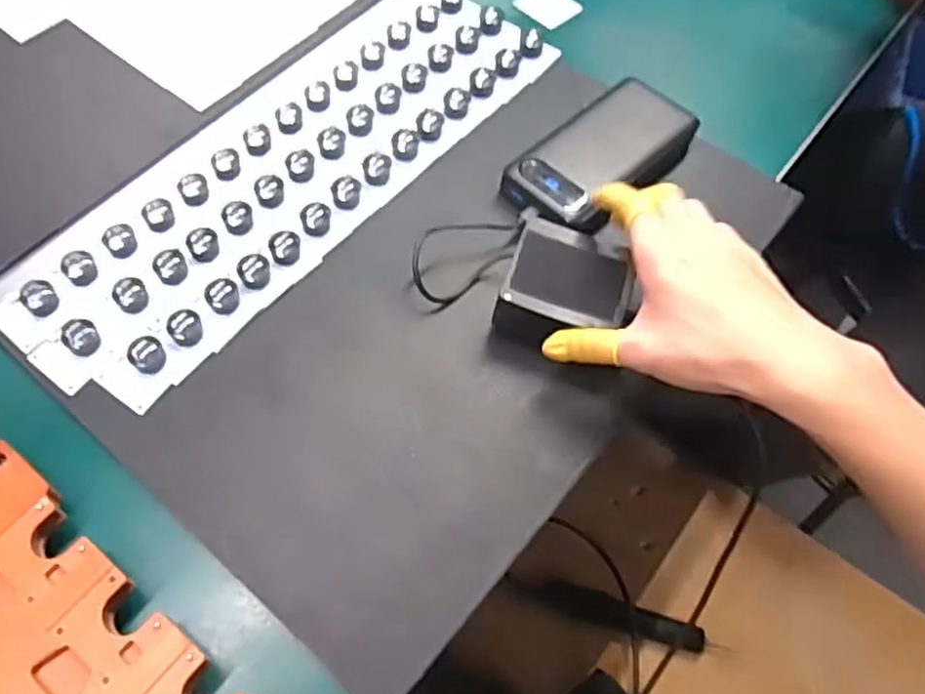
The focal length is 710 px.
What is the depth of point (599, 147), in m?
0.528
